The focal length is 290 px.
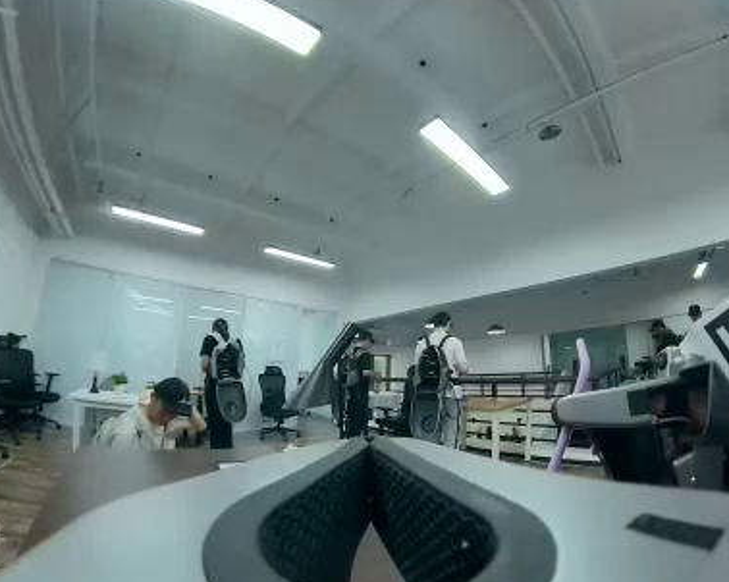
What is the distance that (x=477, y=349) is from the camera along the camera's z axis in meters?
7.05

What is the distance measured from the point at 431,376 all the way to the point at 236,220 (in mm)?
4170

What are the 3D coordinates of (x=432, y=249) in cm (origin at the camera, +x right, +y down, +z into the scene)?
(112.0, -68.1, 467.0)

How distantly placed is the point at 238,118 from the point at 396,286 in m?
3.53

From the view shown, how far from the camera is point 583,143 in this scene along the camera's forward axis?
278.9cm

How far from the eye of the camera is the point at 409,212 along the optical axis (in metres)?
4.82

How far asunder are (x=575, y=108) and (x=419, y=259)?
3.10 metres

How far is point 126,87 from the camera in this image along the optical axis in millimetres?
2173

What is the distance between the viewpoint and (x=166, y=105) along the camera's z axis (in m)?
2.52

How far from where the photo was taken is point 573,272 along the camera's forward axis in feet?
10.06

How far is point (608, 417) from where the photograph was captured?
17.2 centimetres

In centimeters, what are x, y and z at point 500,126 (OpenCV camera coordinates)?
(152.9, -186.2, 286.9)

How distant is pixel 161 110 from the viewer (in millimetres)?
2575

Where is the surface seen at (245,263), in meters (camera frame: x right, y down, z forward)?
(-2.151, -0.514, 5.050)

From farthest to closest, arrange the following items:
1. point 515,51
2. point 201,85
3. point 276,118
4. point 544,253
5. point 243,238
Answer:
1. point 243,238
2. point 544,253
3. point 276,118
4. point 201,85
5. point 515,51

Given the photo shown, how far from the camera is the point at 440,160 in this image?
3574mm

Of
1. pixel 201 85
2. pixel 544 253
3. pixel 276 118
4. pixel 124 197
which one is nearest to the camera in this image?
pixel 201 85

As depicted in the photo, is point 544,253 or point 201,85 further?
point 544,253

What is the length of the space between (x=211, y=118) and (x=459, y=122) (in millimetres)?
2791

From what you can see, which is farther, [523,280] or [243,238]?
[243,238]

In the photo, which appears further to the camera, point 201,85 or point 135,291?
point 135,291

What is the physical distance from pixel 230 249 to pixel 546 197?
506.9 centimetres

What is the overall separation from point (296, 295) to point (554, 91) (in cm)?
500.1
